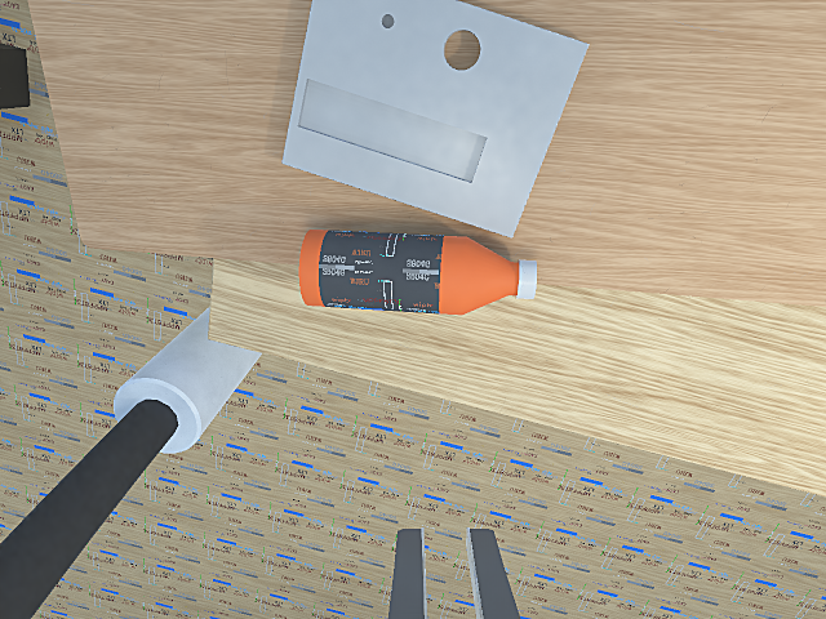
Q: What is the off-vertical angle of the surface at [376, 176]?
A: About 90 deg.
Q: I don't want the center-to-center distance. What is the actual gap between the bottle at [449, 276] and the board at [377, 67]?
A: About 0.4 inches.
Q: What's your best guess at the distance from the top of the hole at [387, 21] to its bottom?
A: About 0.3 inches.
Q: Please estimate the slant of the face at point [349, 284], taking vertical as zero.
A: About 90 deg.
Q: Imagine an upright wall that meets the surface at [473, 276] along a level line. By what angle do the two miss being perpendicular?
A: About 34 deg.
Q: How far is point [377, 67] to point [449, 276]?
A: About 6.2 inches.
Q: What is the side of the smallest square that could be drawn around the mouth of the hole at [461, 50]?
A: About 1.0 inches.
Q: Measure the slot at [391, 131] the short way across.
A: About 1.4 inches.
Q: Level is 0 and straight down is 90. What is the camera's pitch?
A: About 65 deg.
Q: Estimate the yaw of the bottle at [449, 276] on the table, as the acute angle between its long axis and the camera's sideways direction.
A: About 1 deg.
